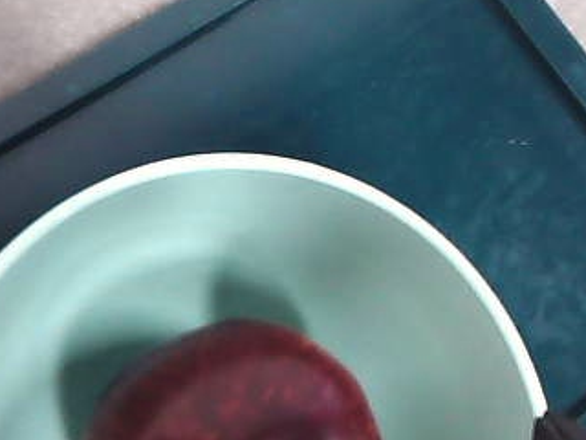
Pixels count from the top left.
From where the picture was taken, the surface at [363, 24] is about 24.4 cm away.
Measured from the camera, the pale green bowl at pixel [423, 330] is 18.1 cm away.
The distance from the surface at [169, 114] to the pale green bowl at pixel [423, 330] is 9.3 cm.
The z-distance from the camera to the surface at [381, 343] is 19.0 cm.
From the viewpoint of this photo, the surface at [325, 158] is 23.1 cm away.
